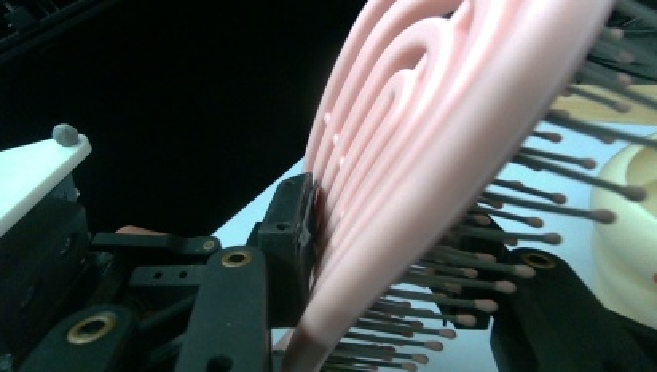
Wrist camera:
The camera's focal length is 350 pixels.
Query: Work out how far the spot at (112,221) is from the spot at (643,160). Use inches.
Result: About 43.7 inches
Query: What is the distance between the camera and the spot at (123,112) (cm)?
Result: About 90.7 centimetres
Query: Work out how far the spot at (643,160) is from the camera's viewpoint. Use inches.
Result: About 6.8 inches
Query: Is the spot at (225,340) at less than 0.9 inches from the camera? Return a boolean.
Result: False
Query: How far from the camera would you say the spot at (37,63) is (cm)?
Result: About 78.5 centimetres
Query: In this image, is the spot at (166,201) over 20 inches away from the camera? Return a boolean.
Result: True
